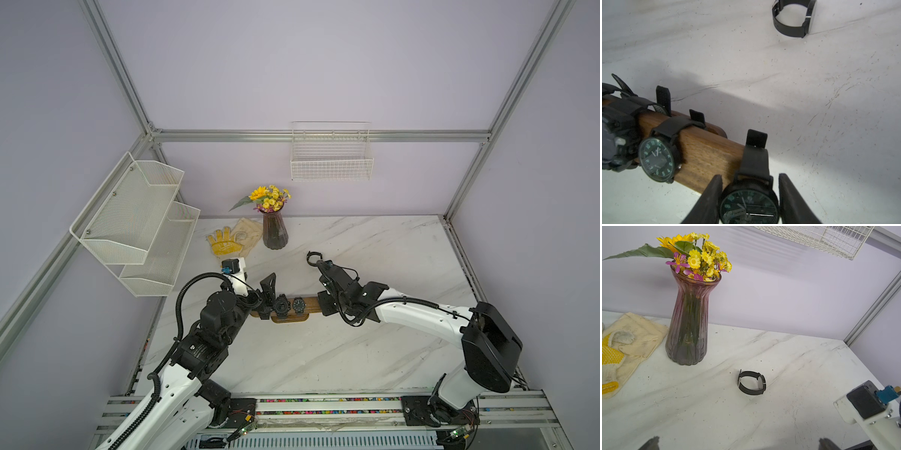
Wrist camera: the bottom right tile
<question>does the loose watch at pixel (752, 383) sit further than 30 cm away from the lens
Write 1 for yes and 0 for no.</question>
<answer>1</answer>
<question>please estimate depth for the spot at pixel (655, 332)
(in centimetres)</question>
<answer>Around 46.4 cm.</answer>
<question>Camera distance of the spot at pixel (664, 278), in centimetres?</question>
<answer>Depth: 49.9 cm.</answer>
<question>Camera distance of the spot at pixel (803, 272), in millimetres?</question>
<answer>I'd say 619 mm.</answer>
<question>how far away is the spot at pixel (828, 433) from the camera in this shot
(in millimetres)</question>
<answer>Roughly 436 mm from the viewpoint.</answer>
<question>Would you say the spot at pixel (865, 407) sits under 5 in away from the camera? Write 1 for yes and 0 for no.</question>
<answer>0</answer>
